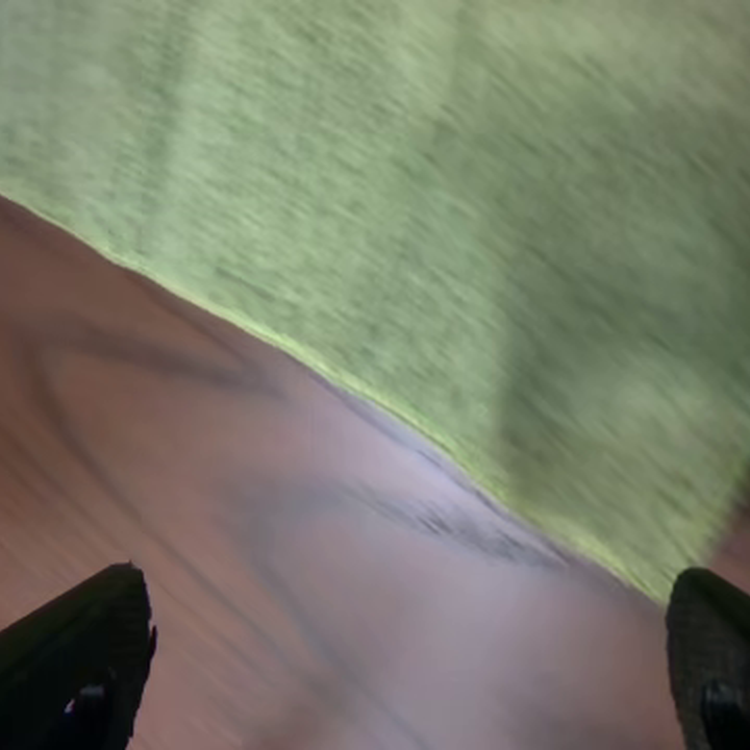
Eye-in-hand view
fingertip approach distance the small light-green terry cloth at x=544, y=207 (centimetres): 5.3
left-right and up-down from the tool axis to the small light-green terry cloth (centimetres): right by 2.6, up by 4.7
